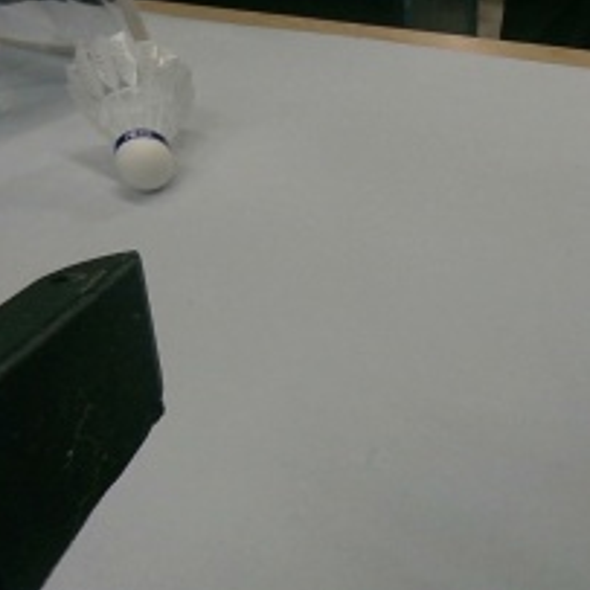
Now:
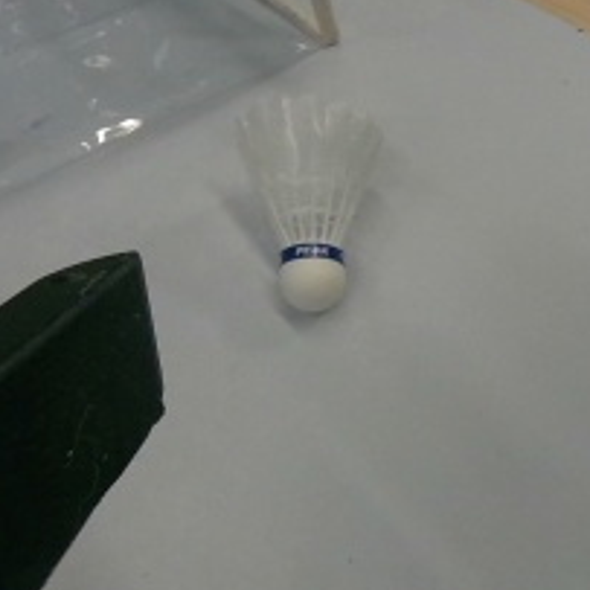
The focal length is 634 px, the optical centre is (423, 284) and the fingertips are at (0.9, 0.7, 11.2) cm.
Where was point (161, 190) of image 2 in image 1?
[13, 161]
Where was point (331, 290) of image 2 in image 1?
[163, 165]
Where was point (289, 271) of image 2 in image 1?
[122, 154]
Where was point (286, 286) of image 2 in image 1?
[122, 168]
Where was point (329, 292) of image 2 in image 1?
[161, 166]
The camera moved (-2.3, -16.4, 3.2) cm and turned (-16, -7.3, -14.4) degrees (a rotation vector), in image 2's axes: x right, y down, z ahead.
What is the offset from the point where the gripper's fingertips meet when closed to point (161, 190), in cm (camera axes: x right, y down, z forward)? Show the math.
Same point in image 1: (13, 161)
Lens distortion: small
With the camera's turn undone = (13, 161) rotated by (16, 7.3, 14.4) degrees = (145, -118)
Shift in y = -118 - 190 = -308 px
Pixels from centre = -118 - 284 = -402 px
Depth = (focal length · move down - pixels from centre · move ahead) / shift = (634 · (-16.4) - (-402) · 3.2) / (-308) = (-10397.6 - (-1286.4)) / (-308) = -9111.2 / (-308) = 29.6 cm
Right of the camera = (x - centre x) · depth / focal length = (161 - 423) · 29.6 / 634 = -12.2 cm
Down from the camera = (y - centre y) · depth / focal length = (190 - 284) · 29.6 / 634 = -4.4 cm
Offset = (right, down, depth) - fingertips = (-12.2, -4.4, 29.6) - (0.9, 0.7, 11.2) = (-13.1, -5.1, 18.4) cm
Would the fingertips close on that exact spot? no
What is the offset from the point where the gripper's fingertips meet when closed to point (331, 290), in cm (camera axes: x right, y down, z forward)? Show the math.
Same point in image 1: (163, 165)
Lens distortion: small
With the camera's turn undone = (163, 165) rotated by (16, 7.3, 14.4) degrees = (293, -81)
Shift in y = -81 - 290 = -371 px
Pixels from centre = -81 - 284 = -365 px
Depth = (focal length · move down - pixels from centre · move ahead) / shift = (634 · (-16.4) - (-365) · 3.2) / (-371) = (-10397.6 - (-1168)) / (-371) = -9229.6 / (-371) = 24.9 cm
Right of the camera = (x - centre x) · depth / focal length = (331 - 423) · 24.9 / 634 = -3.6 cm
Down from the camera = (y - centre y) · depth / focal length = (290 - 284) · 24.9 / 634 = 0.2 cm
Offset = (right, down, depth) - fingertips = (-3.6, 0.2, 24.9) - (0.9, 0.7, 11.2) = (-4.5, -0.5, 13.7) cm
Would the fingertips close on that exact spot? no
